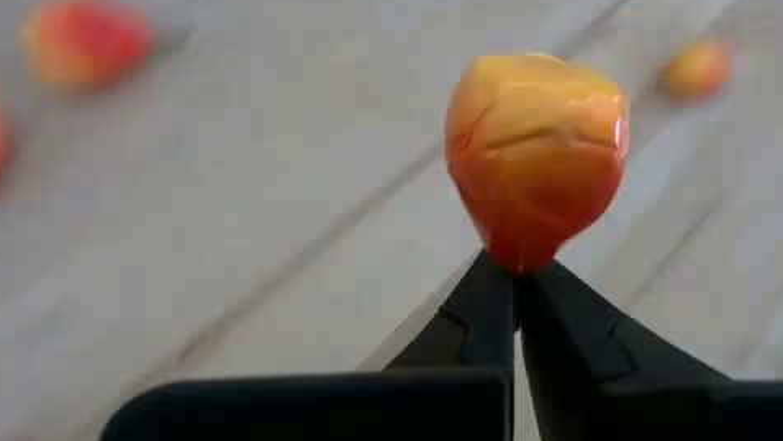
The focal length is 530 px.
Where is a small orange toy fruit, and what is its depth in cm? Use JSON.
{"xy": [534, 153], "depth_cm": 8.1}
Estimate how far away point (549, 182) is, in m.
0.082
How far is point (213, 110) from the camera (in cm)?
20.6
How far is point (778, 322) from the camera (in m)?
0.295
